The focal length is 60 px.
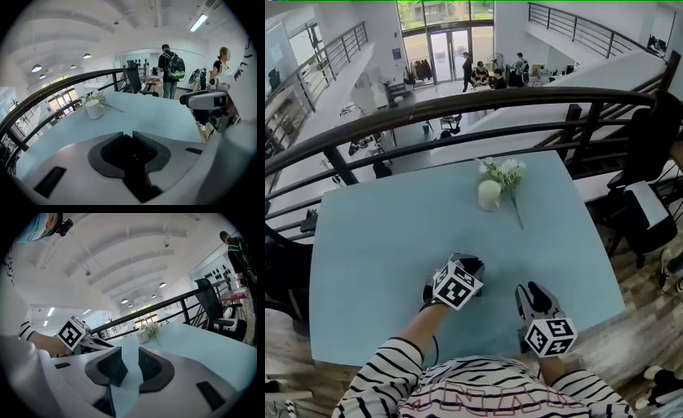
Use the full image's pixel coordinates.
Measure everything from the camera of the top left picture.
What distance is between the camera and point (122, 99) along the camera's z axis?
54.4 cm

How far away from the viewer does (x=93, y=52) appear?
158.31 inches

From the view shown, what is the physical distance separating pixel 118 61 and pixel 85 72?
3.783 metres

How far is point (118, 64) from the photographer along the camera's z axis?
16.361 ft

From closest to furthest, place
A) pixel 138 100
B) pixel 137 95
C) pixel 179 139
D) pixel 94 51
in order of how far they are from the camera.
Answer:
pixel 179 139 < pixel 138 100 < pixel 137 95 < pixel 94 51

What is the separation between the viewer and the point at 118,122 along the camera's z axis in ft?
1.009

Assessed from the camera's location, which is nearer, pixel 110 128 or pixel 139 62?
pixel 110 128

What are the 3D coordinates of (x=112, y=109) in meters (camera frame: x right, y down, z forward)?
(-0.111, 0.050, 0.408)

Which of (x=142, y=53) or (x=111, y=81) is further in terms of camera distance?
(x=142, y=53)

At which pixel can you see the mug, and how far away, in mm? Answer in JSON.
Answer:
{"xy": [95, 108], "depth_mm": 301}

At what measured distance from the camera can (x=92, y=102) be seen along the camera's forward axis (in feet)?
1.019

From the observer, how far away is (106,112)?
1.269 feet

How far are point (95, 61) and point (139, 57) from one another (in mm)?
4059

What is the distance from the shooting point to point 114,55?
12.892 feet

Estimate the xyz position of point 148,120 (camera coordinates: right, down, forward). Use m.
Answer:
(0.106, 0.097, 0.309)

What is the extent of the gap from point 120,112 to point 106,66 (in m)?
5.460

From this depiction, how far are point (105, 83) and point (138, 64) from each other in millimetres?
3901

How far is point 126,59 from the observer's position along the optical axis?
5.155 metres
